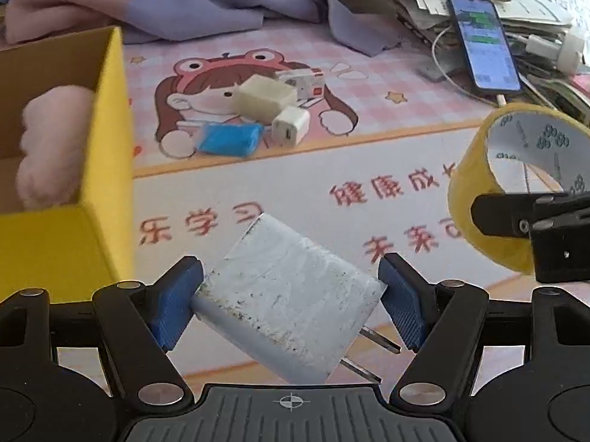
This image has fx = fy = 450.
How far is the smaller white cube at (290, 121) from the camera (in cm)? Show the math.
Physical size ≈ 3.8 cm
Edges: (286, 146), (294, 107)
Size in the image = sqrt((294 - 286)^2 + (146 - 107)^2) = 40 px
Depth = focal length * physical size / size in the image = 450 * 3.8 / 40 = 42.8 cm
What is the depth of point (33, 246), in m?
0.184
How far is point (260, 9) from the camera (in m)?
0.645
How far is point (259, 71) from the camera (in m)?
0.544
